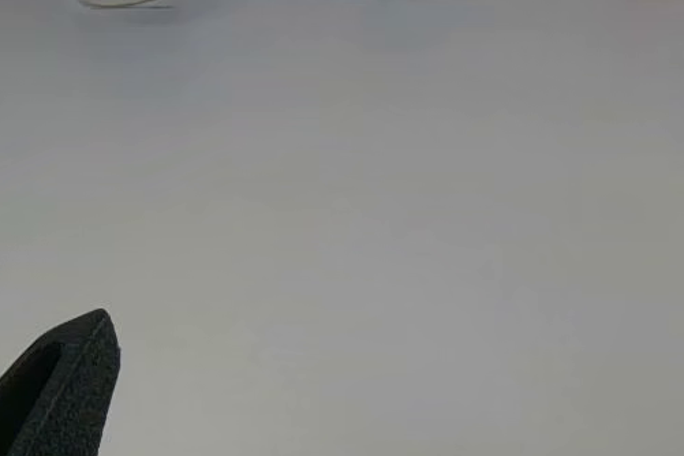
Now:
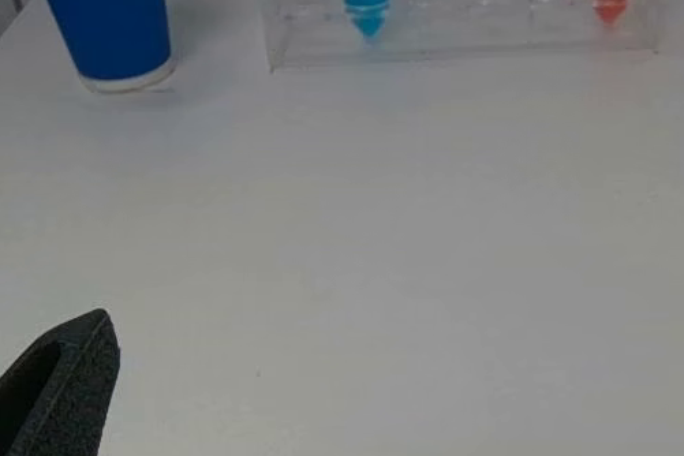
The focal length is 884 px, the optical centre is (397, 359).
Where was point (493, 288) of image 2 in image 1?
[510, 223]
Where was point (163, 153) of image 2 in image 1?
[159, 72]
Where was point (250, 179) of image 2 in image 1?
[252, 102]
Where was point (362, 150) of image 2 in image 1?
[373, 76]
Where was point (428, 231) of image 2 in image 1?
[441, 161]
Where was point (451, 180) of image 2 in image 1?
[467, 110]
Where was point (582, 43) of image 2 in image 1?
out of view
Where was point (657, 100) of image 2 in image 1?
out of view
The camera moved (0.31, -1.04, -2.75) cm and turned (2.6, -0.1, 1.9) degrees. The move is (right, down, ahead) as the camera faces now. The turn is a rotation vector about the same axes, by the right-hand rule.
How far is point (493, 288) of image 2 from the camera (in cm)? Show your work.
Same point in image 1: (510, 223)
Lens distortion: small
Without the rotation = (510, 223) rotated by (-2.6, 0.1, -1.9) degrees = (507, 260)
Disparity in y = 260 - 288 = -28 px
Pixels from centre = 260 - 359 = -99 px
Depth = (focal length * move down - pixels from centre * move ahead) / disparity = (884 * (-1.04) - (-99) * (-2.75)) / (-28) = (-919.36 - 272.25) / (-28) = -1191.61 / (-28) = 42.6 cm
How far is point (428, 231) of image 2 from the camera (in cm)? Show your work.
Same point in image 1: (441, 161)
Lens distortion: small
Without the rotation = (441, 161) rotated by (-2.6, 0.1, -1.9) degrees = (436, 201)
Disparity in y = 201 - 231 = -30 px
Pixels from centre = 201 - 359 = -158 px
Depth = (focal length * move down - pixels from centre * move ahead) / disparity = (884 * (-1.04) - (-158) * (-2.75)) / (-30) = (-919.36 - 434.5) / (-30) = -1353.86 / (-30) = 45.1 cm
